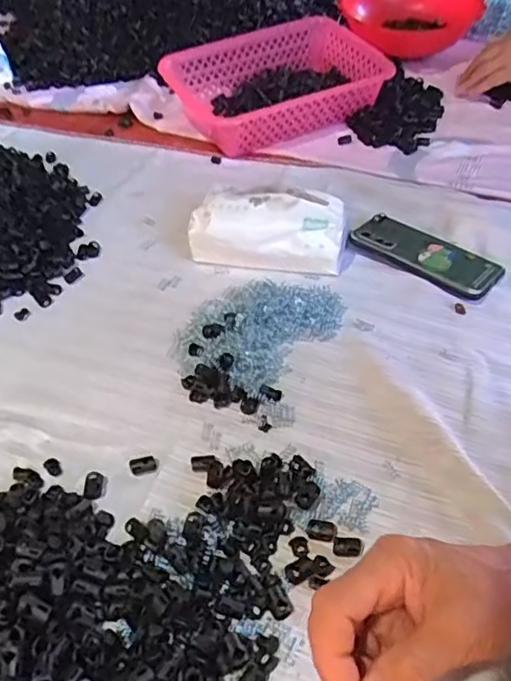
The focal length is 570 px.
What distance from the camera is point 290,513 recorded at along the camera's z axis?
16.69 inches

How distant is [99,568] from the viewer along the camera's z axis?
39.0 centimetres

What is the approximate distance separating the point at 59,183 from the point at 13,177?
0.054m

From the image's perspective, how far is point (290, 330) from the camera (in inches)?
21.56

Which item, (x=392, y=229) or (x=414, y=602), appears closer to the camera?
(x=414, y=602)

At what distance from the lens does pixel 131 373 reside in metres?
0.537

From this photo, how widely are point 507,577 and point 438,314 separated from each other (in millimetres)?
332

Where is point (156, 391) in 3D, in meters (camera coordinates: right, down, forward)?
(-0.089, 0.046, 0.517)

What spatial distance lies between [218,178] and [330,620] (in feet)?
1.992

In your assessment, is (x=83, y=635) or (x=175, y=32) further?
(x=175, y=32)

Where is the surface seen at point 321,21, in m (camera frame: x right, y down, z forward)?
(0.101, -0.486, 0.864)

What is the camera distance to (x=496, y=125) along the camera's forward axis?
84.4 cm

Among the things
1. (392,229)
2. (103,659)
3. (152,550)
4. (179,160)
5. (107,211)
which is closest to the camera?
(103,659)

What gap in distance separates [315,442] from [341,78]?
2.142 ft

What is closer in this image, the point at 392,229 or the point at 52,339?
the point at 52,339

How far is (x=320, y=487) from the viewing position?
17.24 inches

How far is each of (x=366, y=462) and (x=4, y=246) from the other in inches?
17.71

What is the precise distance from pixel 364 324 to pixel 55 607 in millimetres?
354

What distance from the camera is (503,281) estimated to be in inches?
23.27

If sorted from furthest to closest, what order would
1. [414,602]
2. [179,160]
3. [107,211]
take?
[179,160], [107,211], [414,602]

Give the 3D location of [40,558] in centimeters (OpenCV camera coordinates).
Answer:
(-14.4, 14.7, 38.7)

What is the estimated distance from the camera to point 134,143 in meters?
0.853

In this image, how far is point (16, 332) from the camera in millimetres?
585
